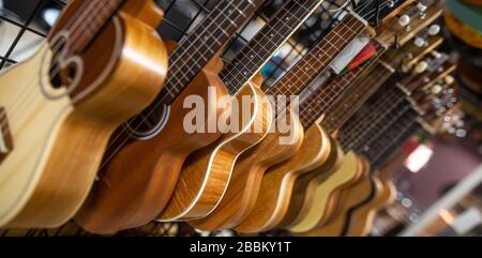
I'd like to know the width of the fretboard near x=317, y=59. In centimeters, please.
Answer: 4.5 cm
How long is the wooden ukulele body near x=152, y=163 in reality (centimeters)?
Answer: 29.1 cm
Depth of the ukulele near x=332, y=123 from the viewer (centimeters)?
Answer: 136.0 cm
